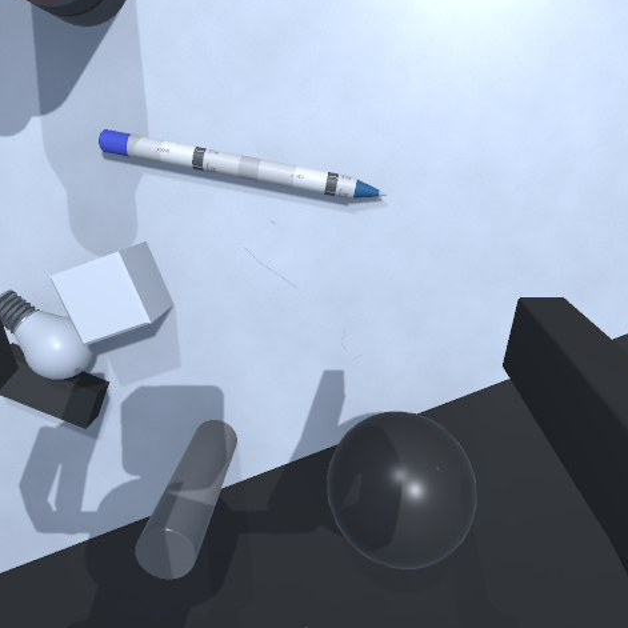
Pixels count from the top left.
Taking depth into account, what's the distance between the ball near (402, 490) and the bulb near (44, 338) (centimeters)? 17.9
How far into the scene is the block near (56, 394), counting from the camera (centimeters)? 25.2
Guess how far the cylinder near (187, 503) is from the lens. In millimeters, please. 203
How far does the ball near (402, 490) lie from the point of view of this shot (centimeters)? 20.1
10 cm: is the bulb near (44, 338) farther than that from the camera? Yep.
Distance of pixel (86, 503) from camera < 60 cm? Yep.
